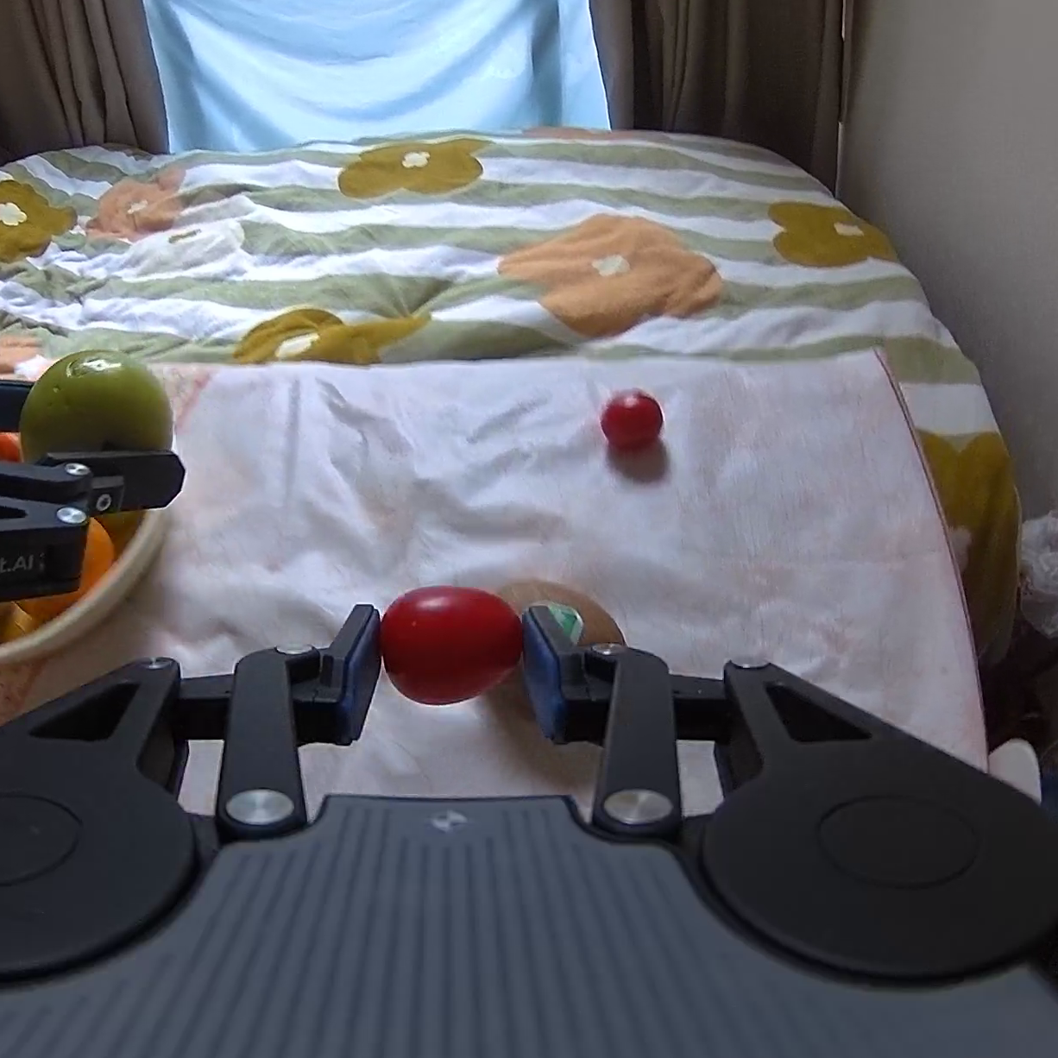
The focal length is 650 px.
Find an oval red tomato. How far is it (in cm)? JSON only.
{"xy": [450, 644], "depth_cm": 13.5}
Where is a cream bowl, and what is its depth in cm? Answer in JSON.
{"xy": [129, 573], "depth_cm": 28.1}
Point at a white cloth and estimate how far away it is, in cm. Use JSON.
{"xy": [354, 491], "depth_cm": 33.0}
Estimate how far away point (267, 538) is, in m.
0.31
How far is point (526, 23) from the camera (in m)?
1.23
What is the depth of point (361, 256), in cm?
87.8
